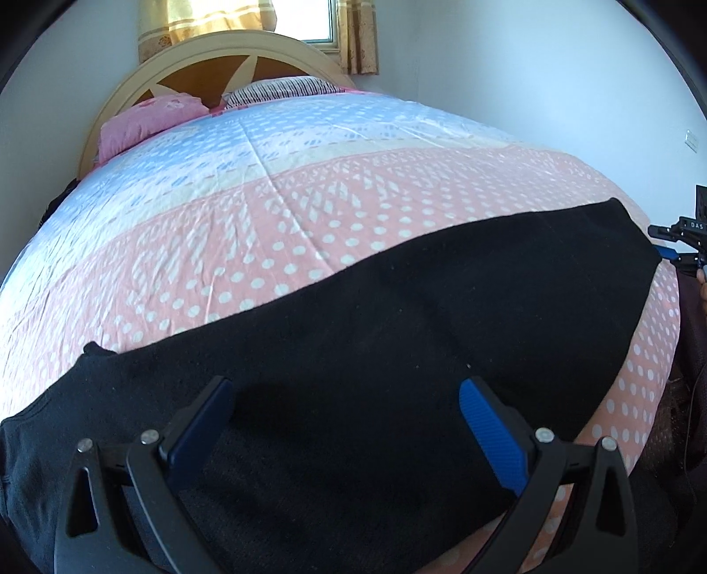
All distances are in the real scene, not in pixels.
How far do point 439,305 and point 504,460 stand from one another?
0.300 feet

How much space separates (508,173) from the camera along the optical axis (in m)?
0.296

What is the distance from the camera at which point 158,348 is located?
0.401 ft

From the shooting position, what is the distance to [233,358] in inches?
4.81

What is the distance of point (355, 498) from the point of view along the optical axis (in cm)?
8.3

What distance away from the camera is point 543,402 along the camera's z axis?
98 mm

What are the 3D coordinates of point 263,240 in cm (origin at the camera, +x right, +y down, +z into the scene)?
(-6.8, -5.0, 20.7)

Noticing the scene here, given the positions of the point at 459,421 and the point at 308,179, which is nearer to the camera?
the point at 459,421

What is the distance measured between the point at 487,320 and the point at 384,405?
0.073 meters

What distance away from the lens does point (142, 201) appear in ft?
0.967

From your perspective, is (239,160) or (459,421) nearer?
(459,421)

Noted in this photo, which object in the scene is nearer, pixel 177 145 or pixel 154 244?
pixel 154 244

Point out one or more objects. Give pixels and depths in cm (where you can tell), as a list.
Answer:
- pink pillow [146, 118]
- striped pillow [274, 88]: 101.8 cm
- headboard [212, 58]
- blue band [287, 132]

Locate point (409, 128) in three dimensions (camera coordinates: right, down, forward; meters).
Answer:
(0.133, -0.365, 0.468)

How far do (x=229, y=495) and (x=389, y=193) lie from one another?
0.264 metres

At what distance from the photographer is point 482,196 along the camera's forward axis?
235mm

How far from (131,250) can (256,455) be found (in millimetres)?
257

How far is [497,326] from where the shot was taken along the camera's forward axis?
0.418ft
